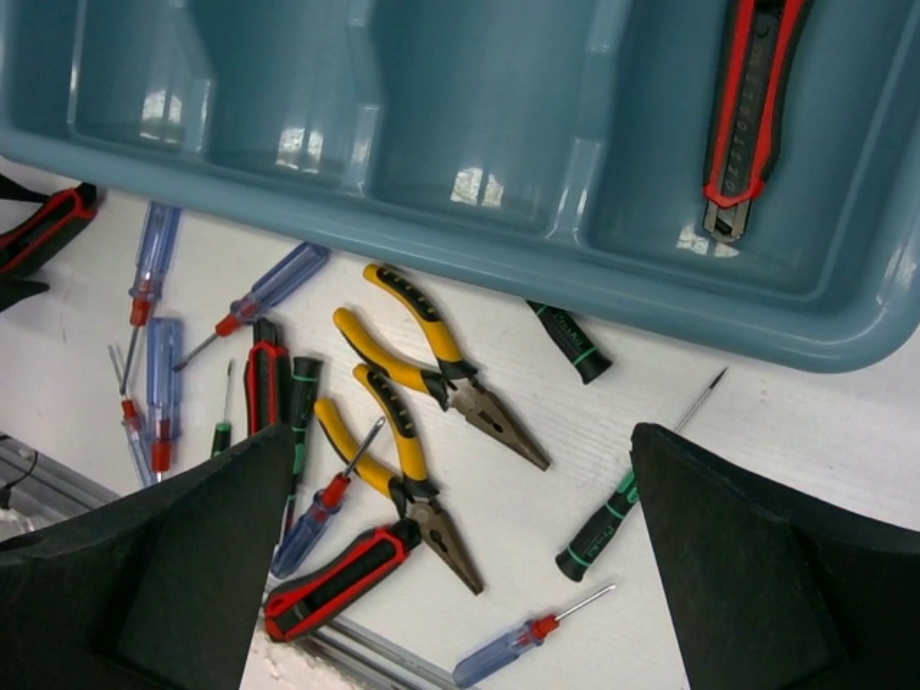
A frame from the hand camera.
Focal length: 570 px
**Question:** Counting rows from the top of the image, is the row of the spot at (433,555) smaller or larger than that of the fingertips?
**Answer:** The row number is larger for the spot at (433,555).

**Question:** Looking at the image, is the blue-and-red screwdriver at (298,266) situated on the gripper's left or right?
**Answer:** The blue-and-red screwdriver at (298,266)? left.

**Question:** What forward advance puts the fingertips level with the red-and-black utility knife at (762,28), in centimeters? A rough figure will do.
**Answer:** 20 cm.

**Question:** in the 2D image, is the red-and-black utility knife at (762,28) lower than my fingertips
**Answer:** No.

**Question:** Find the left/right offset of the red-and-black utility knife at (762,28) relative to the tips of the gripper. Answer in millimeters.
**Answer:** I'd say 140 mm right.

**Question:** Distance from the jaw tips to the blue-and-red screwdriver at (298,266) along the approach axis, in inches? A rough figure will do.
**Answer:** Approximately 8 in.

